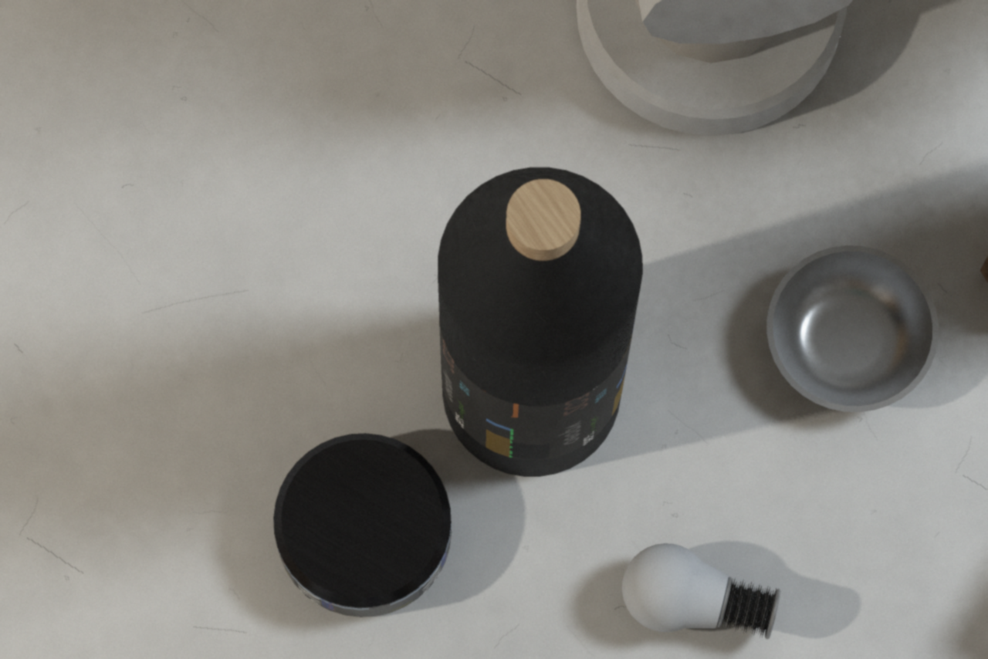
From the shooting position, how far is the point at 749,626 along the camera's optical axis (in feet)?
5.475

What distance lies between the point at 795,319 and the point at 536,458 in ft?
0.505

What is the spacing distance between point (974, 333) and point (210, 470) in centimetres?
38.2

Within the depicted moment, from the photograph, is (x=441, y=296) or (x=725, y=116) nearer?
(x=441, y=296)

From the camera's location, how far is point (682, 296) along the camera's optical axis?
1.734m

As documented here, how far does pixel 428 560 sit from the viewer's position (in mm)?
1665

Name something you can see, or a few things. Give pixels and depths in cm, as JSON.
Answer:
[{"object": "bottle", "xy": [536, 318], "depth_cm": 146.4}, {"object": "can", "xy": [363, 525], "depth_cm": 166.9}]

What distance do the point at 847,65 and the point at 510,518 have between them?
28.8 centimetres

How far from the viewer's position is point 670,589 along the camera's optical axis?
1655 millimetres

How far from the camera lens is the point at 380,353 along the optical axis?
5.663 feet

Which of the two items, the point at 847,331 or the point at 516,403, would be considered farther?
the point at 847,331

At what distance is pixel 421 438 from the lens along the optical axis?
5.628 ft

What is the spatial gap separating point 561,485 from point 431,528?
0.254 feet

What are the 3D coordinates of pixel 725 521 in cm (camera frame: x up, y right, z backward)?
(-9.3, 11.3, -170.6)

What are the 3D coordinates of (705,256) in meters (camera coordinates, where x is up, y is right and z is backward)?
(0.036, 0.105, -1.739)

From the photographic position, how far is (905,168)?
5.743 feet

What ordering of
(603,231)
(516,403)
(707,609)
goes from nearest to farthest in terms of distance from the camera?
(603,231) → (516,403) → (707,609)

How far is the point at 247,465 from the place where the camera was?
1712 mm
